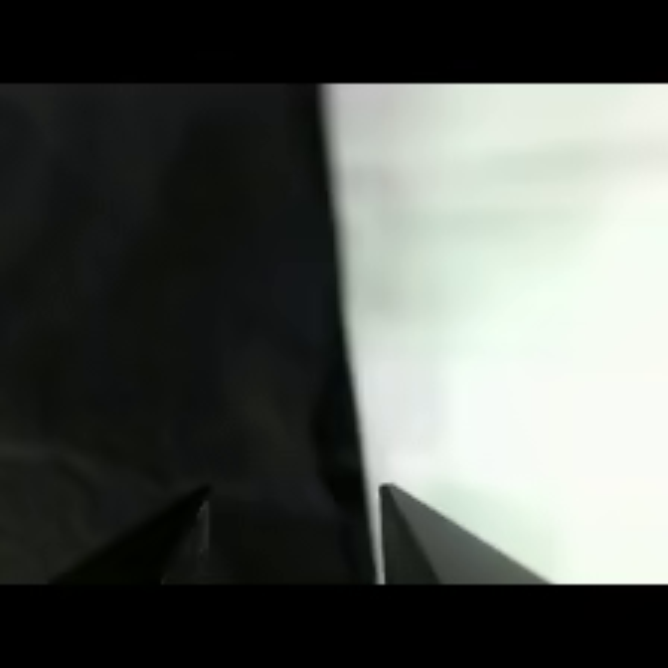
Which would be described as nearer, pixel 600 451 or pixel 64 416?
pixel 600 451

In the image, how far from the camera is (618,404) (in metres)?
0.184

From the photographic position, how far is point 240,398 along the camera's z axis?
23.3cm

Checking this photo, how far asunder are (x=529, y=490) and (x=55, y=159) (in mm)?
184

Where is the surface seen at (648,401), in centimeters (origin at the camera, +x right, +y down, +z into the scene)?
(9.4, 0.8, 18.0)

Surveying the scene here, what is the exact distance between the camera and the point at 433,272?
7.40 inches

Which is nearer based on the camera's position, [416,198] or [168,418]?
[416,198]

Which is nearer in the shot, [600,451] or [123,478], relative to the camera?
[600,451]

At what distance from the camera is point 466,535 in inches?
6.19

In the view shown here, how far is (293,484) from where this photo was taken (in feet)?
0.789

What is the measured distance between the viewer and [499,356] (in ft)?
0.626

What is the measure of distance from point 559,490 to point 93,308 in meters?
0.166

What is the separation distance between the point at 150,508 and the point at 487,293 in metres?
0.155

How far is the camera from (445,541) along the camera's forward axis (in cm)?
15.2

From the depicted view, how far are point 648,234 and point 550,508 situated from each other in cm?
8.7

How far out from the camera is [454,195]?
176 mm

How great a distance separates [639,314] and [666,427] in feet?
0.110

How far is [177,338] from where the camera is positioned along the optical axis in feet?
0.770

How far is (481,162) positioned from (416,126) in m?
0.019

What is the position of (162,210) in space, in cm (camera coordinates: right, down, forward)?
(-4.0, -5.1, 21.7)

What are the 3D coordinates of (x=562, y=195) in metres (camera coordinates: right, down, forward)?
(0.066, -0.043, 0.166)
